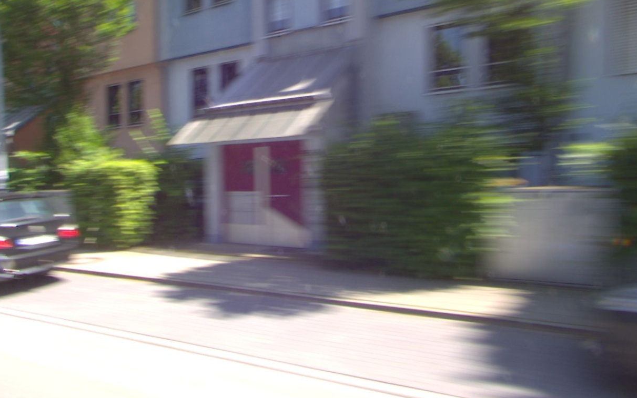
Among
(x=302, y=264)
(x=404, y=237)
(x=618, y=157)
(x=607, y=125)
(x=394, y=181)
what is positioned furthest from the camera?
(x=607, y=125)

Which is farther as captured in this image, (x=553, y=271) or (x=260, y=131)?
(x=260, y=131)

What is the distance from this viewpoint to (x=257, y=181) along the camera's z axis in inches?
439

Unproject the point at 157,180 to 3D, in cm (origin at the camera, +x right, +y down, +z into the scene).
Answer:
(-395, -43, 1227)

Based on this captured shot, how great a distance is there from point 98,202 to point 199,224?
268cm

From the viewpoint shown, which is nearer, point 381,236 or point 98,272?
point 381,236

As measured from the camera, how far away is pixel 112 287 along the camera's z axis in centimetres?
777

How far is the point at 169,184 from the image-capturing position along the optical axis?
12218 millimetres

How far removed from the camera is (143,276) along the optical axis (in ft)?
27.0

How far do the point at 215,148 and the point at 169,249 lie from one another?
242cm

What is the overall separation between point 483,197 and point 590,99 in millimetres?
4856

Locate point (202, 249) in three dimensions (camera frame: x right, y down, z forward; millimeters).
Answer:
(-2460, 1042, 10784)

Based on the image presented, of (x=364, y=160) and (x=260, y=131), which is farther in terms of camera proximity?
(x=260, y=131)

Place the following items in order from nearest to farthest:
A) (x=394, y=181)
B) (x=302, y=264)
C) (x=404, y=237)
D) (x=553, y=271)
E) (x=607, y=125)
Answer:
(x=553, y=271)
(x=404, y=237)
(x=394, y=181)
(x=302, y=264)
(x=607, y=125)

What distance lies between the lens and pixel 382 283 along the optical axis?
7634 millimetres

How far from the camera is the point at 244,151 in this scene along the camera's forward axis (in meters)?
11.3

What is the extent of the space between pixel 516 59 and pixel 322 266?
14.3 ft

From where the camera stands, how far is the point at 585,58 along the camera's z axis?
414 inches

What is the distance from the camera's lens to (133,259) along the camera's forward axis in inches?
385

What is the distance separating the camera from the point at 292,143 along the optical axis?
10.6m

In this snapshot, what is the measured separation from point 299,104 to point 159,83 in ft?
26.1

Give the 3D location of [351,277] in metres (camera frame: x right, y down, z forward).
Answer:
(0.48, 1.15, 7.94)

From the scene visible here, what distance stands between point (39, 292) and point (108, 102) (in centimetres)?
1176
